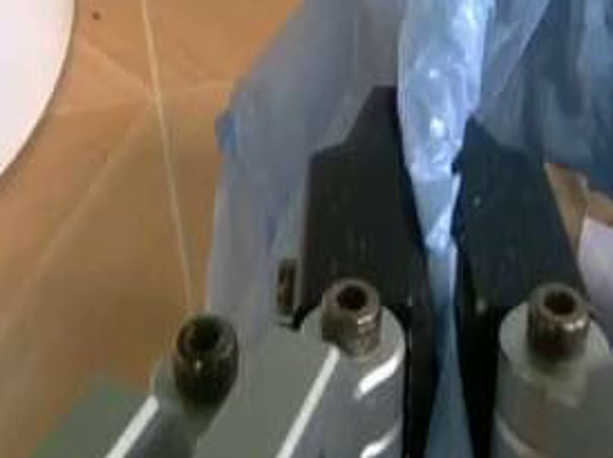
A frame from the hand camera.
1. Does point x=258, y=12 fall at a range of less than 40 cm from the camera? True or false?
false
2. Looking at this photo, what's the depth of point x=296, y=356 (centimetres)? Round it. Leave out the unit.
8
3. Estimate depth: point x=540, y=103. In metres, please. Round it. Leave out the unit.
0.23
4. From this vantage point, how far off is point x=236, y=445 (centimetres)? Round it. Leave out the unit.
8
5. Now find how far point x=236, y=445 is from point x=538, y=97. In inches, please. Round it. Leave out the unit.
7
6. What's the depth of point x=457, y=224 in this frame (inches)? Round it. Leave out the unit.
4
